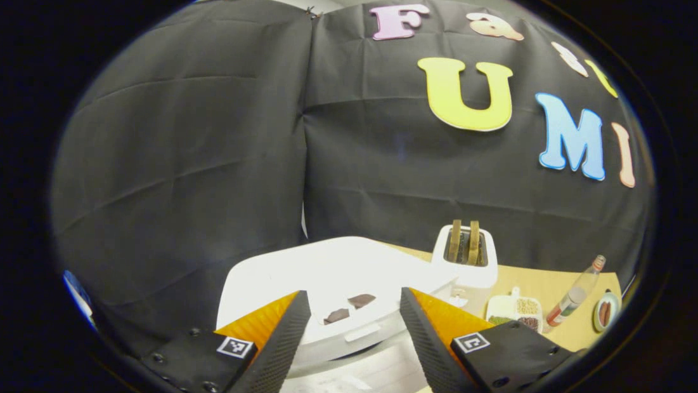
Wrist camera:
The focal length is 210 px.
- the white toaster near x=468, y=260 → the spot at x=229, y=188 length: 31 inches
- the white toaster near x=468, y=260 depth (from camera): 13 inches
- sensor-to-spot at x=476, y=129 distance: 21 inches
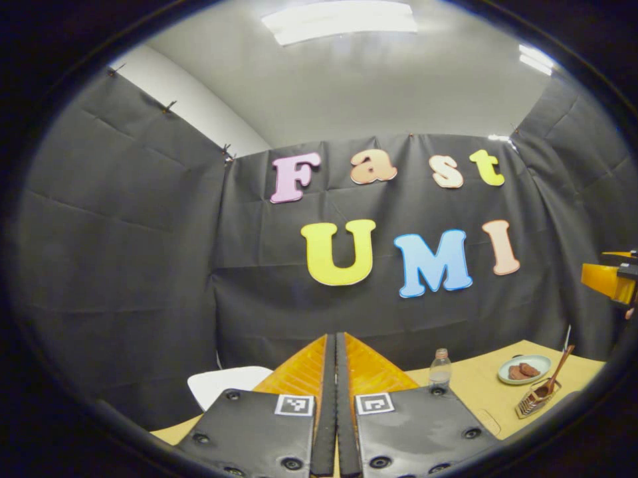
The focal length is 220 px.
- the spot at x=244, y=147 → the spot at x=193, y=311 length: 100 inches
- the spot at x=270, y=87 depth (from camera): 75 inches
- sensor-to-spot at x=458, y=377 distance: 19 inches
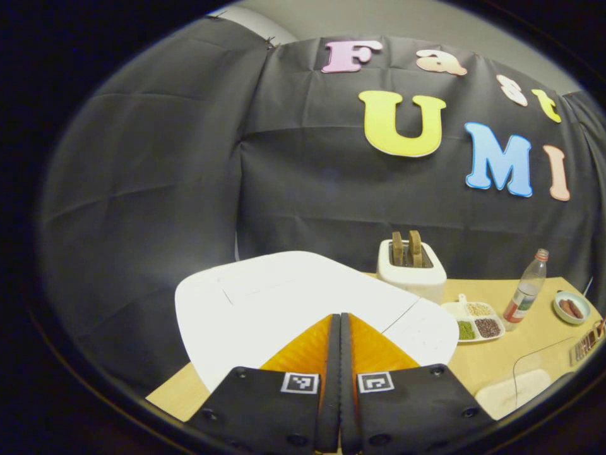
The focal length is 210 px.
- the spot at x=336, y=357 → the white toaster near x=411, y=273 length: 12 inches
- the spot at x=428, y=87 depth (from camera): 20 inches
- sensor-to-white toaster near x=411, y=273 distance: 13 inches
